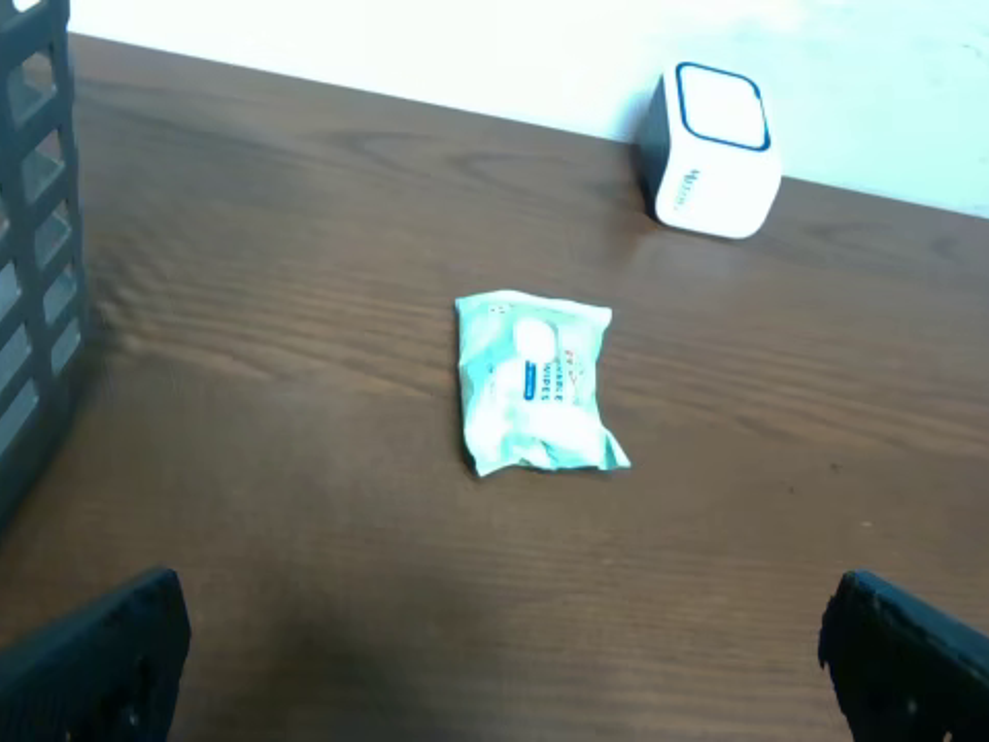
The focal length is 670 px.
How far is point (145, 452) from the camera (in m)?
0.262
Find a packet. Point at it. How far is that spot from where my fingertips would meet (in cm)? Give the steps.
Where the fingertips would meet: pixel (494, 609), depth ≈ 9.5 cm
Packet: pixel (530, 336), depth ≈ 31.8 cm
Ahead = object depth - fingertip depth = 31.8 - 9.5 = 22.3 cm
Right of the fingertips ≈ 1.5 cm
Down from the fingertips ≈ -5.1 cm
Total distance = √(ahead² + right² + down²) = √(22.3² + 1.5² + (-5.1)²) = 22.9 cm
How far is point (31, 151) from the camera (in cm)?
18.9
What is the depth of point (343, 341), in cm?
33.4
